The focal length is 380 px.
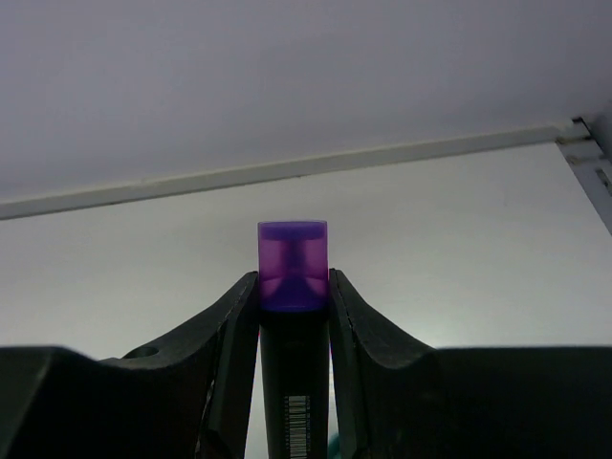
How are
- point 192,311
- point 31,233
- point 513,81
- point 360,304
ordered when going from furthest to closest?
point 31,233, point 513,81, point 192,311, point 360,304

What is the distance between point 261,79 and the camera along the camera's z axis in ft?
1.202

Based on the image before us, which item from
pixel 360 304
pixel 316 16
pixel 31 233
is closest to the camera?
pixel 360 304

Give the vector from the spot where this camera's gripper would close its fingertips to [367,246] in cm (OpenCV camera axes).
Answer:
(6.3, -0.6, 21.9)

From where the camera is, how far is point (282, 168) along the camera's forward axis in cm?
44.2

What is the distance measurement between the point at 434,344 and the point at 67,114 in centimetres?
42.0

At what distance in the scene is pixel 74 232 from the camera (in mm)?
423

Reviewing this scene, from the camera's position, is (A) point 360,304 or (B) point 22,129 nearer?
(A) point 360,304

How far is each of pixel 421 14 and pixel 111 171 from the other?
14.99 inches

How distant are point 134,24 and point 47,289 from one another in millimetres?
274

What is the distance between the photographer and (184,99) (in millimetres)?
380

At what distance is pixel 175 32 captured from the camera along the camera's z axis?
324 millimetres

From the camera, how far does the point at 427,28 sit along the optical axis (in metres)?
0.332

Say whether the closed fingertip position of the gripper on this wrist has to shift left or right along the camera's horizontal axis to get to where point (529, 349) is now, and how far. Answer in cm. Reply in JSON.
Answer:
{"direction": "right", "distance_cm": 2.5}

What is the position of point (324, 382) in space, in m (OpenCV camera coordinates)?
(0.006, 0.054, 0.137)

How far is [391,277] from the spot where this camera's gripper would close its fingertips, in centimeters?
21.6

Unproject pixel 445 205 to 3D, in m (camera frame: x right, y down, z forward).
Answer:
(0.139, -0.028, 0.382)

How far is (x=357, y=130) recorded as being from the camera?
0.426m

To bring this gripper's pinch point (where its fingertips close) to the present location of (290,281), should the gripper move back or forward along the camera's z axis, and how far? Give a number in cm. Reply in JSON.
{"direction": "back", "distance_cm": 1.9}

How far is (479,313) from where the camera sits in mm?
320

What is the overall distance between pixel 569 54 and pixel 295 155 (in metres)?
0.294

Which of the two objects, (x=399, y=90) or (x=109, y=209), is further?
(x=109, y=209)

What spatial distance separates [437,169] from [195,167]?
0.922 feet

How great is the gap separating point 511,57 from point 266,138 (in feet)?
0.852

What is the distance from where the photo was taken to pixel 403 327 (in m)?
0.322

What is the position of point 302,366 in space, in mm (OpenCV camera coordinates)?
(-2, 47, 132)

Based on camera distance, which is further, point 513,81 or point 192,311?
point 513,81
